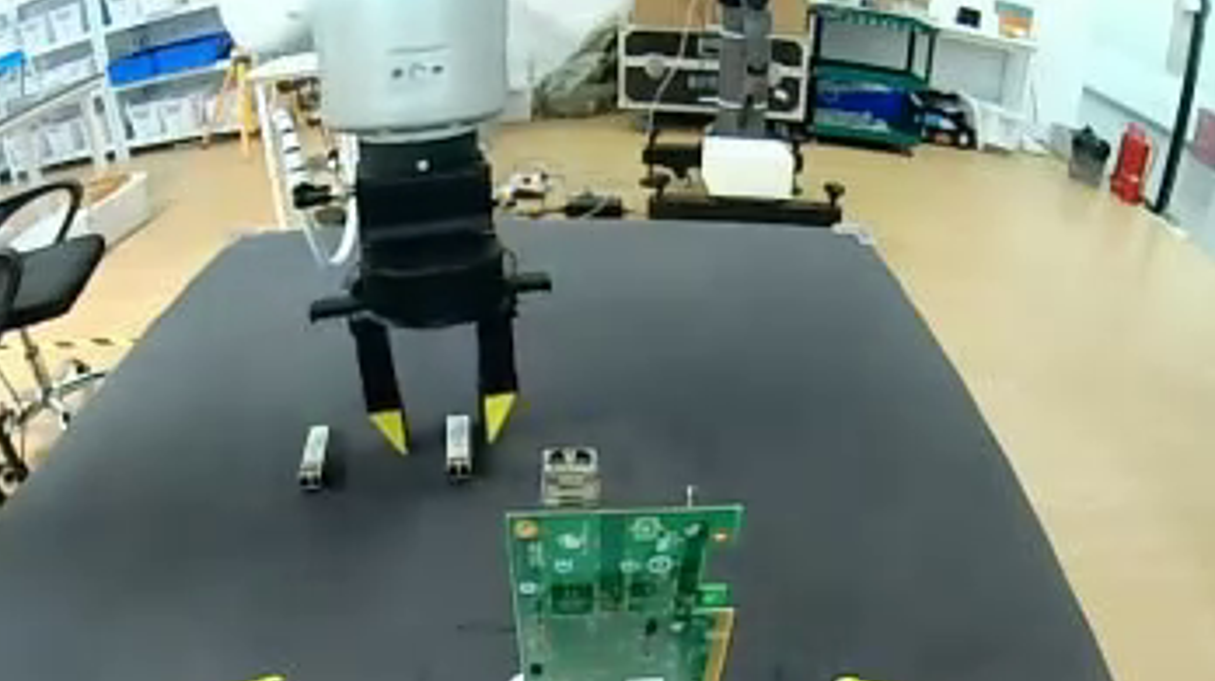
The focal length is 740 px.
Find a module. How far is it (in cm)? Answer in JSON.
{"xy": [623, 623], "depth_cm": 22.6}
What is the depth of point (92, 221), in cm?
260.3
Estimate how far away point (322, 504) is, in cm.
41.3
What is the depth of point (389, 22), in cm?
27.9
